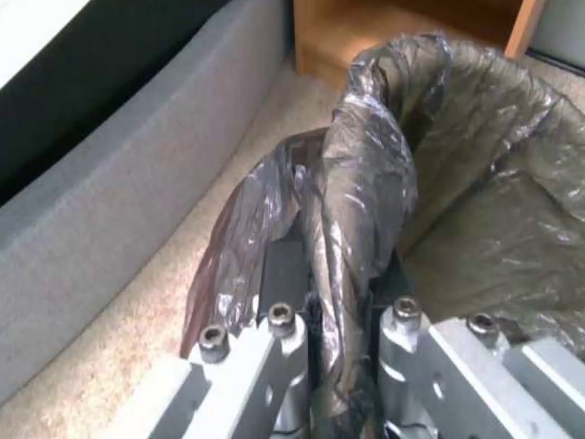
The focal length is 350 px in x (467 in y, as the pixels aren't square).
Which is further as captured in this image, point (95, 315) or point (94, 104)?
point (95, 315)

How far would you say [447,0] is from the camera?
80.7 cm

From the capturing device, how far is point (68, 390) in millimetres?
491

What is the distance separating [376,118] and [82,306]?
51.6cm

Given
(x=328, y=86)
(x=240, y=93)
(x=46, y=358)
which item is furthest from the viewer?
(x=328, y=86)

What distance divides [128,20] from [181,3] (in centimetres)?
8.8

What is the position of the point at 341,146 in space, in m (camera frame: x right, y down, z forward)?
(0.018, -0.020, 0.131)

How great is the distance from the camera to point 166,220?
1.903ft

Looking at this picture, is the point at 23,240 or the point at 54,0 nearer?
the point at 54,0

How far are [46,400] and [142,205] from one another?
0.787ft

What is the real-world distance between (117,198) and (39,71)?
0.15 meters

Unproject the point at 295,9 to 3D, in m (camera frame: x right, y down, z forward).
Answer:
(0.006, -0.314, 0.704)

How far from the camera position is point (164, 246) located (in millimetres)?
595

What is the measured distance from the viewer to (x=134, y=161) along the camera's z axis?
1.615 ft

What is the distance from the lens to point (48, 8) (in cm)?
31.9

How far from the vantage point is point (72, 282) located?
481 mm

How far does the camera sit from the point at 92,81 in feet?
1.40

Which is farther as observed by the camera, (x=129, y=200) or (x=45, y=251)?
(x=129, y=200)

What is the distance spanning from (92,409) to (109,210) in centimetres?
20.6

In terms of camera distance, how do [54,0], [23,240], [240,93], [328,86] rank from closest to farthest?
[54,0]
[23,240]
[240,93]
[328,86]

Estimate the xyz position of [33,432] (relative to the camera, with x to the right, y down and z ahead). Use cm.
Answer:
(-34.7, 21.3, 46.8)

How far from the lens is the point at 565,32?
2.361ft

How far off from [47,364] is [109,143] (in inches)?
10.25
